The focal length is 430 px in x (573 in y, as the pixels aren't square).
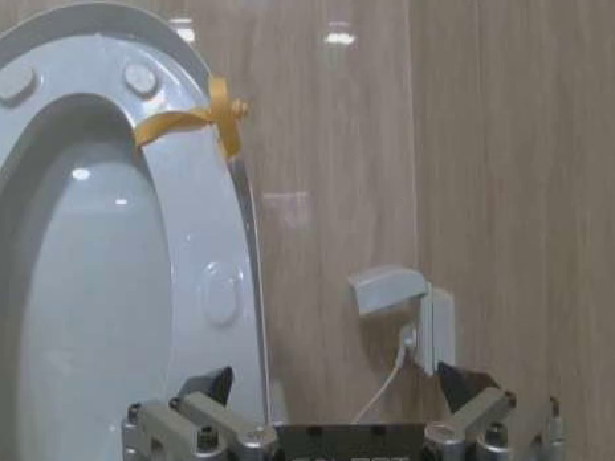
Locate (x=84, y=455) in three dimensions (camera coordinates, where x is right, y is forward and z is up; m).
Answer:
(-0.226, 0.431, -0.171)

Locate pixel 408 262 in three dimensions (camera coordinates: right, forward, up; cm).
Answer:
(17.5, 73.4, -4.2)

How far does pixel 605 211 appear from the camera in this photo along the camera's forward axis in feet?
1.130

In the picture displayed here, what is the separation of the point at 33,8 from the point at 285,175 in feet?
1.547

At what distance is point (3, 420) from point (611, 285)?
1.850 feet

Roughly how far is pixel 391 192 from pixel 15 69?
21.41 inches

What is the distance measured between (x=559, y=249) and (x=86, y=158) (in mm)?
507

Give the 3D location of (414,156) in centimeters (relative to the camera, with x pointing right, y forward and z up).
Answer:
(18.9, 75.6, 9.8)

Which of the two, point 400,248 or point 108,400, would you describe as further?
point 400,248

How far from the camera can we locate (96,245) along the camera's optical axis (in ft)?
1.575

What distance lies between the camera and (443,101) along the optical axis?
66.7 centimetres

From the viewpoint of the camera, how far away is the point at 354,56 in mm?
772

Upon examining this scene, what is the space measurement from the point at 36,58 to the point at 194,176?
0.212m

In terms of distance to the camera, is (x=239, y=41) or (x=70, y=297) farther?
(x=239, y=41)

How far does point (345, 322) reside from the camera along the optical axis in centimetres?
72.3

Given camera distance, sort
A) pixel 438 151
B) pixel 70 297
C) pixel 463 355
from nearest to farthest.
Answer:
1. pixel 70 297
2. pixel 463 355
3. pixel 438 151

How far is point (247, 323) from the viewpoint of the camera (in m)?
0.393

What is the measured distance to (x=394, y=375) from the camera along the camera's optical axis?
698mm

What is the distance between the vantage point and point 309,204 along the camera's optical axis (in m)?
0.740

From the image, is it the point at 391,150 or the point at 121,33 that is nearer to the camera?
the point at 121,33

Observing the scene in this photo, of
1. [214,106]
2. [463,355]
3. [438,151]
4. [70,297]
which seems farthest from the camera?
[438,151]

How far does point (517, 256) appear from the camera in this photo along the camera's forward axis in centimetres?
46.8

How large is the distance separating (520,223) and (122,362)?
447 mm
